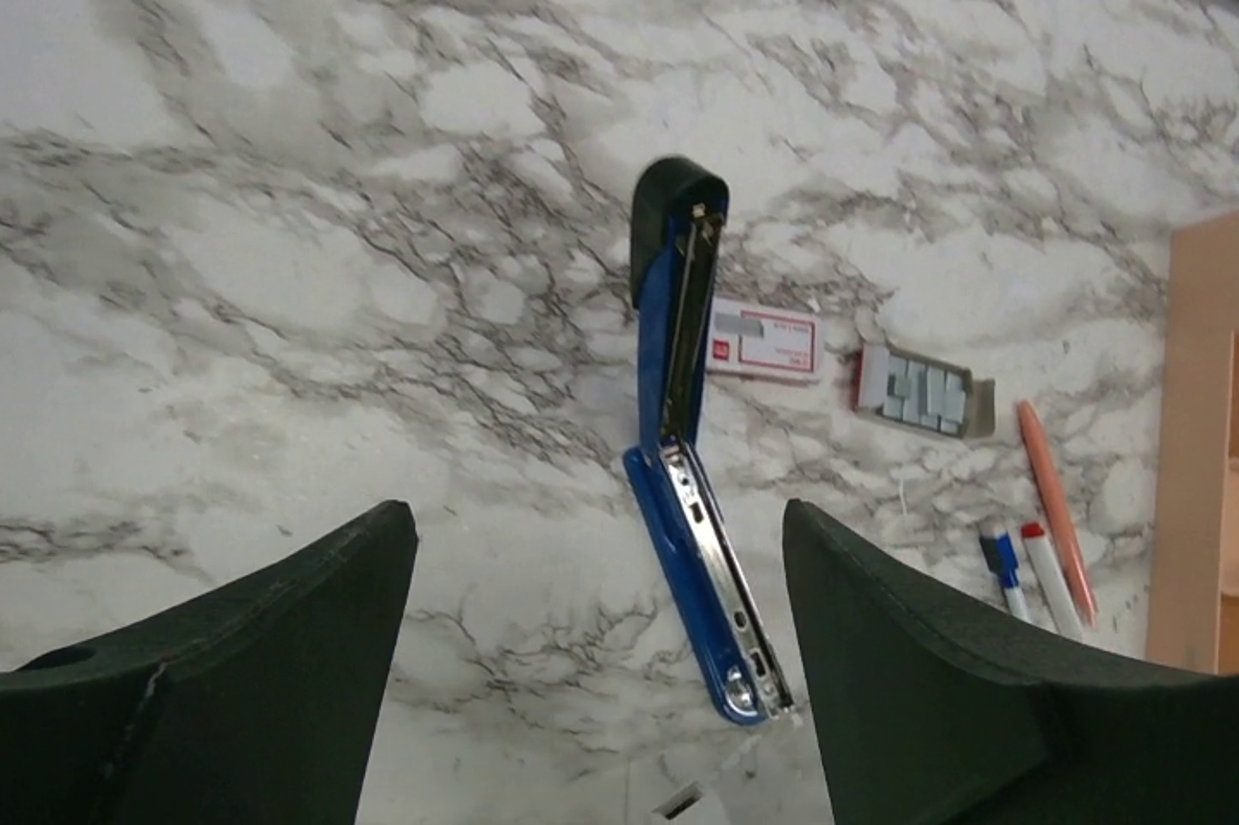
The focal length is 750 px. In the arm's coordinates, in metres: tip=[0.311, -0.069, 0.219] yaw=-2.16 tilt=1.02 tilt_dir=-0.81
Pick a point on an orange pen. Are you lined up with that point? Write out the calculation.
Orange pen: pixel (1038, 452)
Going straight down, the gripper lands at: (461, 511)
Error right in the image ≈ 0.337 m
Error up in the image ≈ 0.033 m
Image right, in the arm's axes = (cos(yaw), sin(yaw)) = (cos(-2.16), sin(-2.16)) = (-0.556, -0.831)
Image up, in the arm's axes = (-sin(yaw), cos(yaw)) = (0.831, -0.556)
Move = error right × image right + error up × image up = 0.337 × (-0.556, -0.831) + 0.033 × (0.831, -0.556) = (-0.160, -0.298) m
New position = tip + move = (0.311, -0.069) + (-0.160, -0.298) = (0.151, -0.367) m
Distance to move = √((-0.160)² + (-0.298)²) = 0.338 m
Lined up (within 0.02 m)? 0.338 ≥ 0.02, so no
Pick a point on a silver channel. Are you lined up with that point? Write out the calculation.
Silver channel: pixel (678, 457)
Going straight down, the gripper lands at: (461, 511)
Error right in the image ≈ 0.094 m
Error up in the image ≈ 0.025 m
Image right, in the arm's axes = (cos(yaw), sin(yaw)) = (cos(-2.16), sin(-2.16)) = (-0.556, -0.831)
Image up, in the arm's axes = (-sin(yaw), cos(yaw)) = (0.831, -0.556)
Move = error right × image right + error up × image up = 0.094 × (-0.556, -0.831) + 0.025 × (0.831, -0.556) = (-0.031, -0.092) m
New position = tip + move = (0.311, -0.069) + (-0.031, -0.092) = (0.280, -0.161) m
Distance to move = √((-0.031)² + (-0.092)²) = 0.097 m
Lined up (within 0.02 m)? 0.097 ≥ 0.02, so no
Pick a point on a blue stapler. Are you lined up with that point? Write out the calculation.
Blue stapler: pixel (678, 205)
Going straight down, the gripper lands at: (461, 511)
Error right in the image ≈ 0.050 m
Error up in the image ≈ 0.100 m
Image right, in the arm's axes = (cos(yaw), sin(yaw)) = (cos(-2.16), sin(-2.16)) = (-0.556, -0.831)
Image up, in the arm's axes = (-sin(yaw), cos(yaw)) = (0.831, -0.556)
Move = error right × image right + error up × image up = 0.050 × (-0.556, -0.831) + 0.100 × (0.831, -0.556) = (0.055, -0.097) m
New position = tip + move = (0.311, -0.069) + (0.055, -0.097) = (0.366, -0.166) m
Distance to move = √(0.055² + (-0.097)²) = 0.112 m
Lined up (within 0.02 m)? 0.112 ≥ 0.02, so no
